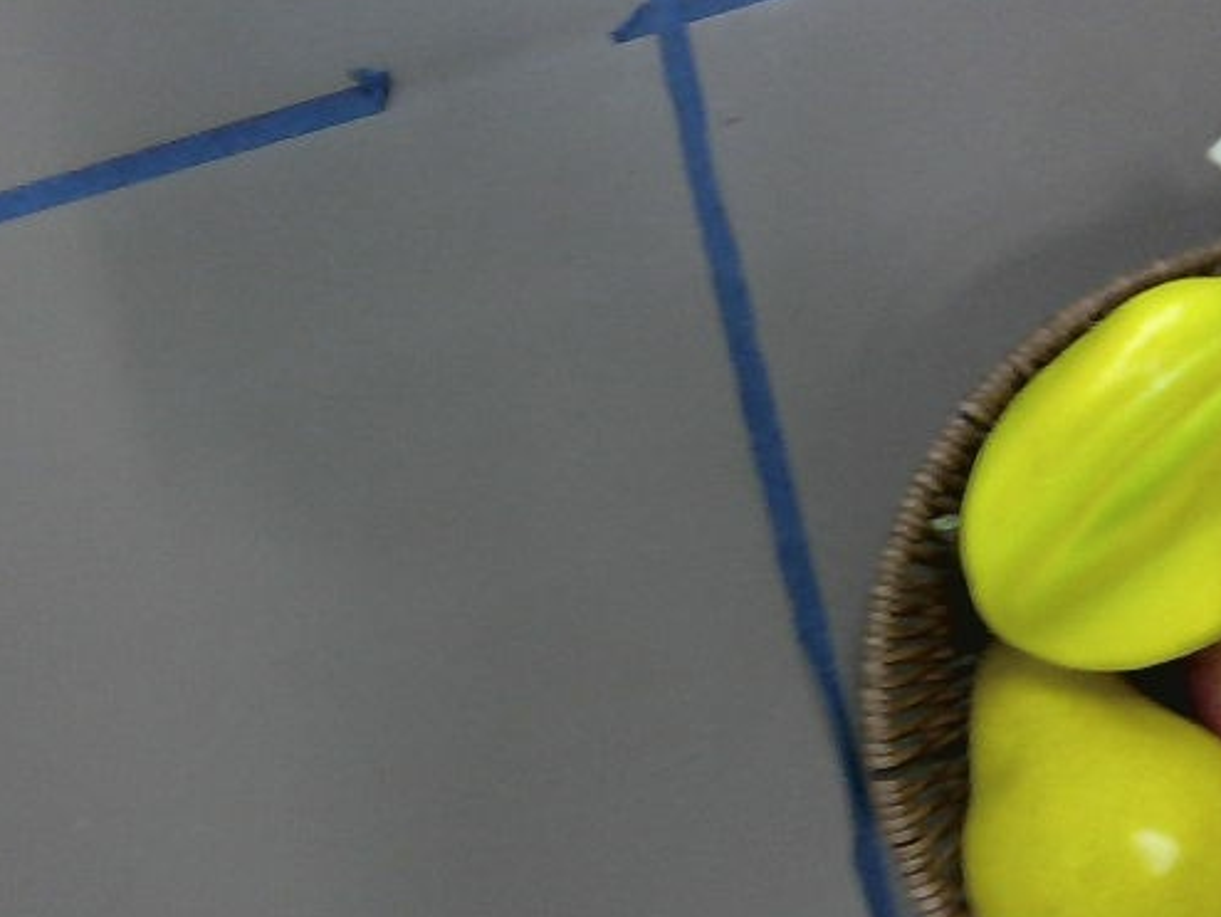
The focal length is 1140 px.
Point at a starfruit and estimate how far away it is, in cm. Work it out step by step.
Location: (1140, 483)
Opposite edges: (1115, 667), (1171, 281)
Span in pixels = sqrt((1171 - 1115)**2 + (667 - 281)**2) = 390 px
True span ~ 9.2 cm
Distance = focal length * true span / span in pixels = 1140 * 9.2 / 390 = 26.9 cm
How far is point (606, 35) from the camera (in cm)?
35.2
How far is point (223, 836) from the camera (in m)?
0.357
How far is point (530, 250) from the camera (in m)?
0.353
